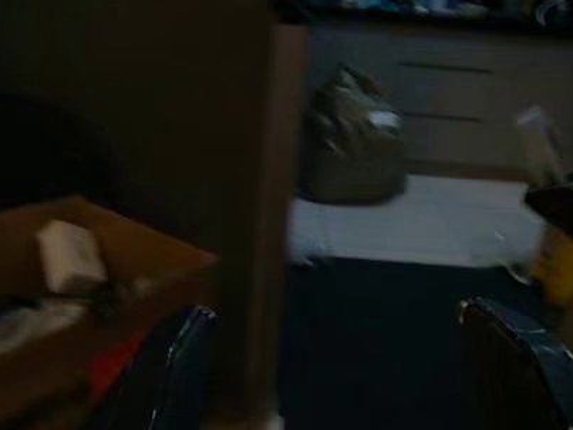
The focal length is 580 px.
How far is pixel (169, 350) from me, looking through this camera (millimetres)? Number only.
86
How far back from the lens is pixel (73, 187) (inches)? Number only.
36.9
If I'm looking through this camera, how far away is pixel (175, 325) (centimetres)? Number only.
9.2
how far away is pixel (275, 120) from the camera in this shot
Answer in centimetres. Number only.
98.1
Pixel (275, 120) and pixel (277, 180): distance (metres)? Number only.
0.108
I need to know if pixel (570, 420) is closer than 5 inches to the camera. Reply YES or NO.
YES
